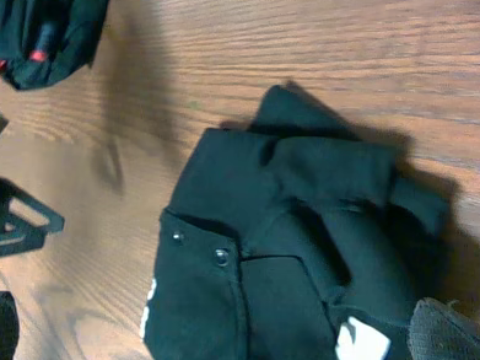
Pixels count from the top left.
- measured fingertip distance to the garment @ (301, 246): 0.16 metres.
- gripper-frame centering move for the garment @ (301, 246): 0.05 metres to the right, 0.07 metres down.
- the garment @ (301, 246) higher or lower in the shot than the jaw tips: Higher.
